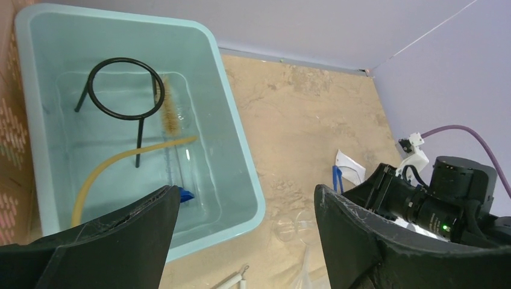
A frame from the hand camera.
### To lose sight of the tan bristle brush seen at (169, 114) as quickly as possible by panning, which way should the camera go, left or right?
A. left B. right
B. right

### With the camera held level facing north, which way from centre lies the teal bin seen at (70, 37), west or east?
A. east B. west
B. west

